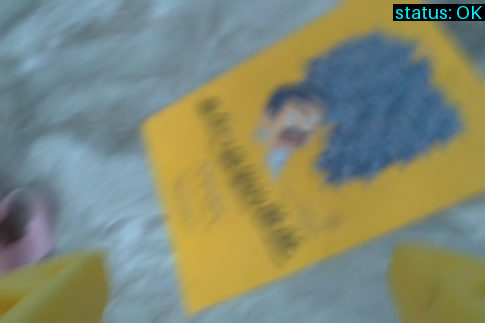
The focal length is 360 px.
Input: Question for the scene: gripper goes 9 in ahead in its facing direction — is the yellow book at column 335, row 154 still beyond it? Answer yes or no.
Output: No.
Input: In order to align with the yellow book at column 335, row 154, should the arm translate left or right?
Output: Right.
